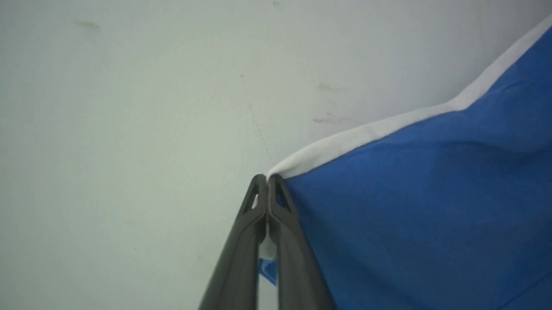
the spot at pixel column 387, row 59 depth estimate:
14.4cm
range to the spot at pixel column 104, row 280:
15.7cm
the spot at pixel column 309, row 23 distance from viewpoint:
13.3cm
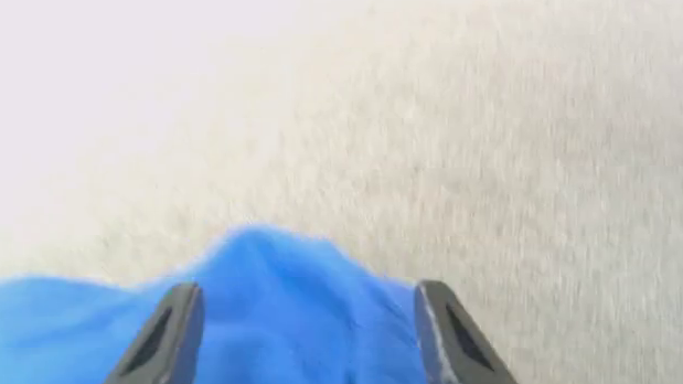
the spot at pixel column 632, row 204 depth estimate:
27.3cm
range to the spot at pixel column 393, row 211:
26.9cm
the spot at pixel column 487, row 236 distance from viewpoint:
25.8cm
